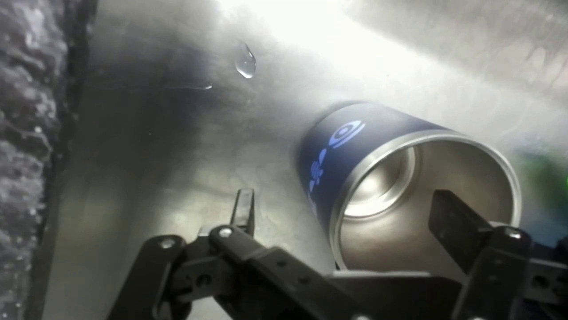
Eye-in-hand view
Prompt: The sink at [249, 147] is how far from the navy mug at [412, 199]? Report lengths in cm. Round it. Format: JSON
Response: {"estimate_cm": 12}

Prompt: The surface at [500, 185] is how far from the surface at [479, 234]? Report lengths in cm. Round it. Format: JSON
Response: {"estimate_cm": 4}

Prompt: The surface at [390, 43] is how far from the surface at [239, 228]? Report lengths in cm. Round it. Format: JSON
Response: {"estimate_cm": 16}

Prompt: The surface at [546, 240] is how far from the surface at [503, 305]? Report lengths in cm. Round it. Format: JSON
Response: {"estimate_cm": 26}

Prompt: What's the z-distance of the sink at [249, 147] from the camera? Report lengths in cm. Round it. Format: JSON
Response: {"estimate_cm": 22}

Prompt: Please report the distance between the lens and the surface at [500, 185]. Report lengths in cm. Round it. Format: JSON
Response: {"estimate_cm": 15}

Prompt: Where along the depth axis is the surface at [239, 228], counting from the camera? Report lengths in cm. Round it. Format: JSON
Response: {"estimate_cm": 12}

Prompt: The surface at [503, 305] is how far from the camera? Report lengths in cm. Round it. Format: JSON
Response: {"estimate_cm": 7}

